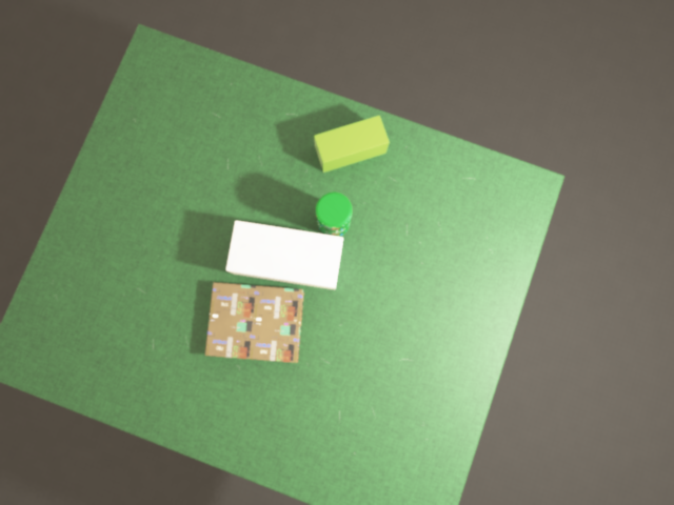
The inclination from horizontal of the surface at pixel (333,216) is 0 deg.
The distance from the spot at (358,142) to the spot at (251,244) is 291 mm.
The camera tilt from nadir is 8 deg.
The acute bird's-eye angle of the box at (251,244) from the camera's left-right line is 9 deg.
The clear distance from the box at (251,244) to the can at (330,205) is 8 mm.
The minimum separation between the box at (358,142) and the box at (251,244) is 142 mm.
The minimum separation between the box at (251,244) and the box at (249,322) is 11 mm.
